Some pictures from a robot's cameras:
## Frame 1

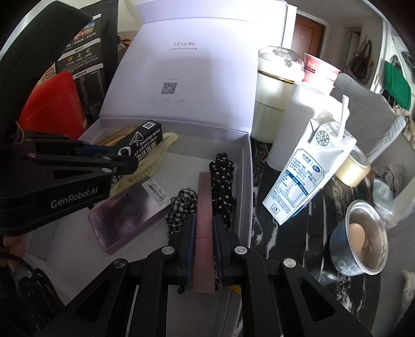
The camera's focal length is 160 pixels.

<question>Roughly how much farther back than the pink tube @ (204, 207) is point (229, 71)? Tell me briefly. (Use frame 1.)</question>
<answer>by 45 mm</answer>
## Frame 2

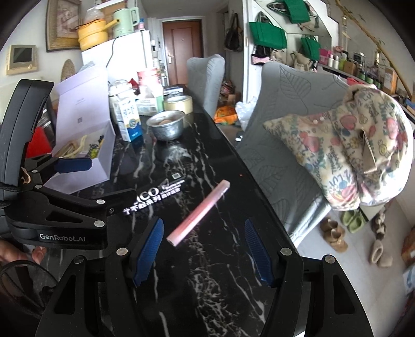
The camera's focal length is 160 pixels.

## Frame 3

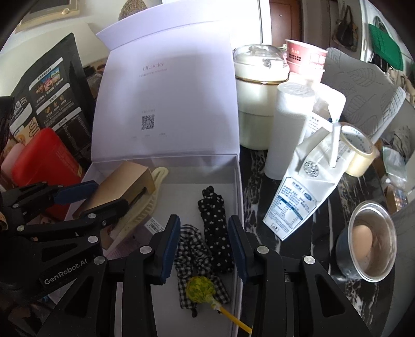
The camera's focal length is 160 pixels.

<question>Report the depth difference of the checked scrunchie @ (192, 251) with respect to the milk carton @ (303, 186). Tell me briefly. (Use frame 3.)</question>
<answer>Approximately 48 mm.</answer>
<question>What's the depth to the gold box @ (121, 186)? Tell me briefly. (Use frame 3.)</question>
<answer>That's 152 mm.</answer>
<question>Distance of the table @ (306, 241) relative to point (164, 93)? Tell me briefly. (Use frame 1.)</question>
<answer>They're about 259 mm apart.</answer>
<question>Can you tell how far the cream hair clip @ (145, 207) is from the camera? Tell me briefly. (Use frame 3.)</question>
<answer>Somewhere near 185 mm.</answer>
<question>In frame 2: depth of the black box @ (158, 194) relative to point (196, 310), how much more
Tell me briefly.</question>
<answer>By about 112 mm.</answer>
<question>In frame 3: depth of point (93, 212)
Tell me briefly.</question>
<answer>That's 104 mm.</answer>
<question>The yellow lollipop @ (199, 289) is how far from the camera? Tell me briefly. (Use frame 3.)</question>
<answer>Close to 111 mm.</answer>
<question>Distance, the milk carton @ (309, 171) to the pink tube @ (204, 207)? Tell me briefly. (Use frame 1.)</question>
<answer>Estimated: 94 mm.</answer>
